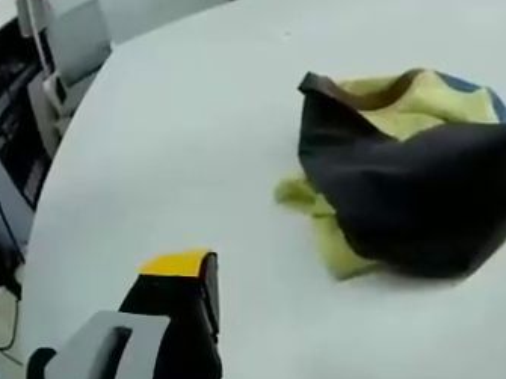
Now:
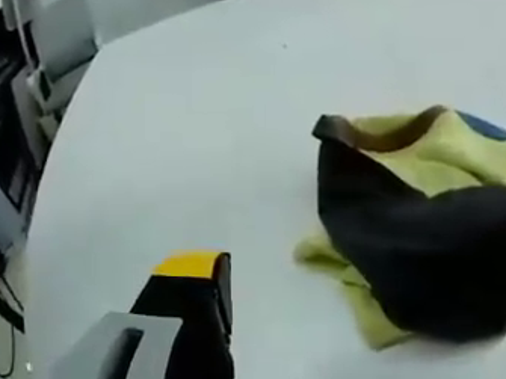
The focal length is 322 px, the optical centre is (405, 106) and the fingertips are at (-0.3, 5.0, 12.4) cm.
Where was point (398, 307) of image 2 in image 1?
[363, 239]
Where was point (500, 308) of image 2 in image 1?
[467, 241]
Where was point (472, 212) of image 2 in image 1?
[434, 143]
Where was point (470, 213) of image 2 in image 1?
[432, 144]
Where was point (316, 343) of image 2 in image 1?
[283, 273]
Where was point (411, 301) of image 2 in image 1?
[378, 234]
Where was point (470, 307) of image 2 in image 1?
[437, 240]
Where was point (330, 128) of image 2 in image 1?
[314, 83]
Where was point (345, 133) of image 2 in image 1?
[328, 88]
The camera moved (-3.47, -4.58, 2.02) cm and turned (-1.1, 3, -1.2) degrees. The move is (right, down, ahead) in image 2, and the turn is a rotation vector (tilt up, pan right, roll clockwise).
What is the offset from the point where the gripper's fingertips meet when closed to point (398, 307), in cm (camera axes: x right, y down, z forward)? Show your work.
Same point in image 1: (363, 239)
Lens distortion: too large to triangulate
Depth by eye ≈ 15.8 cm
Right of the camera ≈ -0.5 cm
Down from the camera ≈ 11.5 cm
Offset = (right, down, depth) - fingertips = (-0.5, 11.5, 15.8) - (-0.3, 5.0, 12.4) = (-0.2, 6.5, 3.4) cm
Would the fingertips close on that exact spot? no
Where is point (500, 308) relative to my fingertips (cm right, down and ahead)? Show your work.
Same point in image 1: (467, 241)
Lens distortion: too large to triangulate
Depth by eye ≈ 16.0 cm
Right of the camera ≈ 5.7 cm
Down from the camera ≈ 12.2 cm
Offset = (right, down, depth) - fingertips = (5.7, 12.2, 16.0) - (-0.3, 5.0, 12.4) = (6.0, 7.2, 3.6) cm
Would the fingertips close on that exact spot? no
